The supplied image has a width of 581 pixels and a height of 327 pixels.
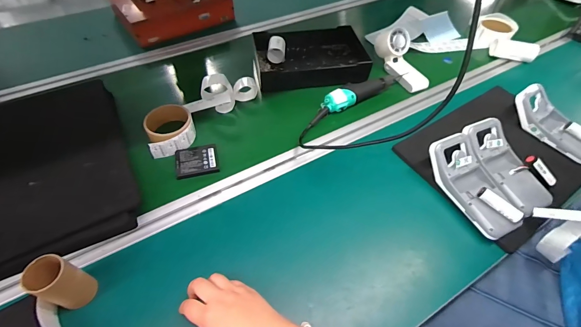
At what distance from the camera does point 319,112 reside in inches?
24.32

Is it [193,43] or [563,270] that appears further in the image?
[193,43]

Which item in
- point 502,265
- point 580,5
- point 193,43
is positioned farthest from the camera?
point 580,5

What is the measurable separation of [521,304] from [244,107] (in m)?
0.623

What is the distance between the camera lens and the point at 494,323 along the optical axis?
509 millimetres

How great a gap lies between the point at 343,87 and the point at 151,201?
1.398ft

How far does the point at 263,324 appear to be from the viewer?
0.327 meters

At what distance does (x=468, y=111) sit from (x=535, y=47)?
285 mm

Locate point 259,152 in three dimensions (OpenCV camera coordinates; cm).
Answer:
(-6.1, -2.2, 59.1)

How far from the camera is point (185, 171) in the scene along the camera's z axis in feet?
1.707

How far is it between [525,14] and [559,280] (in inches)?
69.27

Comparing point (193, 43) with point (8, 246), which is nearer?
point (8, 246)

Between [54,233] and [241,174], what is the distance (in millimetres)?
274

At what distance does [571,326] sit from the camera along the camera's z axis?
458 mm

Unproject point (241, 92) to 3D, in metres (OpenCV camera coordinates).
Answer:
(-0.104, -0.152, 0.638)

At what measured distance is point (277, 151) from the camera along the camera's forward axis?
1.992 feet

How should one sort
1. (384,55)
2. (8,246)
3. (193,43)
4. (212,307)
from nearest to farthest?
(212,307), (8,246), (384,55), (193,43)

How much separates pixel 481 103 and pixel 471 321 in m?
0.439

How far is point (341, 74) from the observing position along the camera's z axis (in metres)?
0.708

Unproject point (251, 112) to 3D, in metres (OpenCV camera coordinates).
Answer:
(-0.084, -0.108, 0.640)

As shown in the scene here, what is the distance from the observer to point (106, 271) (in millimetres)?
417

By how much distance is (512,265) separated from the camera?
1.793 ft

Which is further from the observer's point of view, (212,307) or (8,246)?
(8,246)
